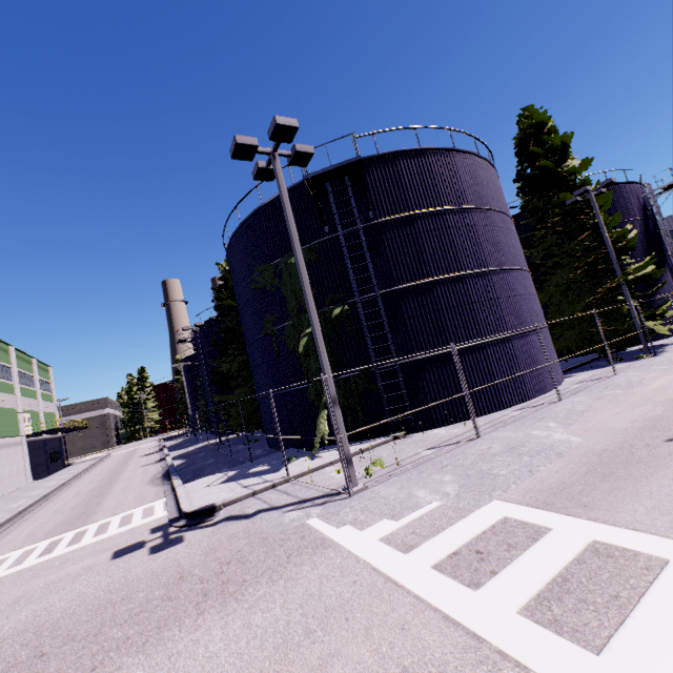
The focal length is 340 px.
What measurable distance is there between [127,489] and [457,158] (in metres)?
24.1

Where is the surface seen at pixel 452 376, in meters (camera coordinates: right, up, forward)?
(4.83, -1.68, 14.00)

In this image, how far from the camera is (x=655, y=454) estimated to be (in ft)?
22.6

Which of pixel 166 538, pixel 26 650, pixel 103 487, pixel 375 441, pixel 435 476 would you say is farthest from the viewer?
pixel 103 487

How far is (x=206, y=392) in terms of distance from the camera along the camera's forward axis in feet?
123

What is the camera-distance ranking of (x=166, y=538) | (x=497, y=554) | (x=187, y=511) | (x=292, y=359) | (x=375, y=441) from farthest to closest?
(x=292, y=359)
(x=375, y=441)
(x=187, y=511)
(x=166, y=538)
(x=497, y=554)

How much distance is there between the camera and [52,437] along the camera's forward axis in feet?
153

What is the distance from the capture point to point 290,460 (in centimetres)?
1381

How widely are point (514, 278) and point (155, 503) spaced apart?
61.5 feet

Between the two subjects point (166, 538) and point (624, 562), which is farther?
point (166, 538)

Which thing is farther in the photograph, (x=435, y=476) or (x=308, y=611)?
(x=435, y=476)

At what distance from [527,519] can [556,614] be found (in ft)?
7.05

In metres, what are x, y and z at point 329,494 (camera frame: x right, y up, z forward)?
(-0.18, -4.24, 9.02)

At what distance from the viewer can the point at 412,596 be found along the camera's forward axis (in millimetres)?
4535

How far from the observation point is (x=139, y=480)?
20.5 meters

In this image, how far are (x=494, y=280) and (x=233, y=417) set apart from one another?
71.1 ft

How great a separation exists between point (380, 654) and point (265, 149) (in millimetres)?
11229

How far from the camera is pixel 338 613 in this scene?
4.57 meters

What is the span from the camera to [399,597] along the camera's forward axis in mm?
4582

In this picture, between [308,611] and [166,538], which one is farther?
[166,538]

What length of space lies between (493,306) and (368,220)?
267 inches

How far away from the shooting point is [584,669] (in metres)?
3.05

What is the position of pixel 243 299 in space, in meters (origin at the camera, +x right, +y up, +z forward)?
(-5.32, 2.14, 19.25)
